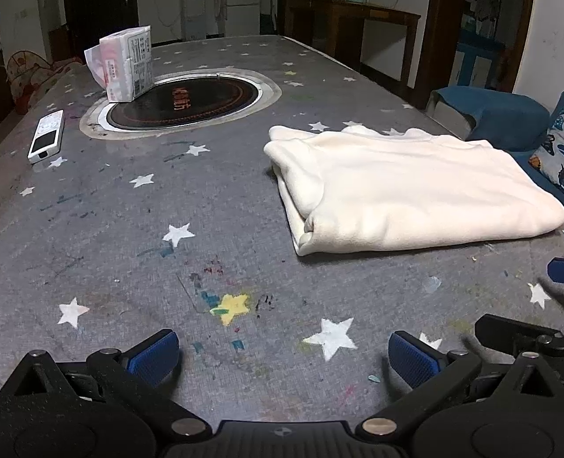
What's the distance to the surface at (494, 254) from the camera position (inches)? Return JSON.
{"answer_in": 8.8}
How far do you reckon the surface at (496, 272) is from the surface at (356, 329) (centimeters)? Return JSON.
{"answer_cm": 12.9}
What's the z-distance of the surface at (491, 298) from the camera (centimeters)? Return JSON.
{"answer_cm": 19.1}
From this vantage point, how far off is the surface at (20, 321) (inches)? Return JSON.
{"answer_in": 6.5}
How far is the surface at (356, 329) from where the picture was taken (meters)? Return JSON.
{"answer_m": 0.175}
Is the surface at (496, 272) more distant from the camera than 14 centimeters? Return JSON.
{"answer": true}
